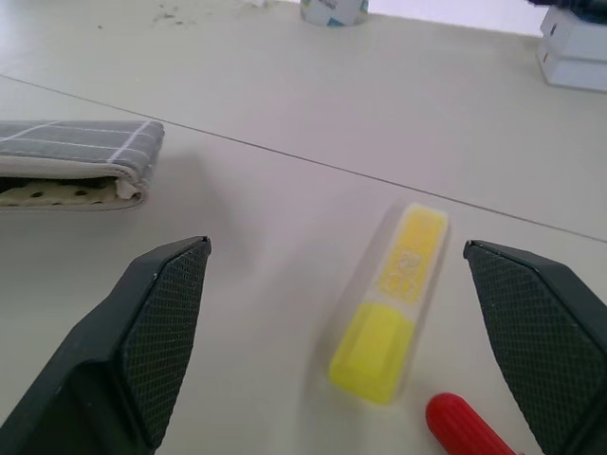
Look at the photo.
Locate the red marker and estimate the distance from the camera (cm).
(464, 429), 12 centimeters

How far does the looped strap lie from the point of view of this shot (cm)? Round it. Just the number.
Not in the image.

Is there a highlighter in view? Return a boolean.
True

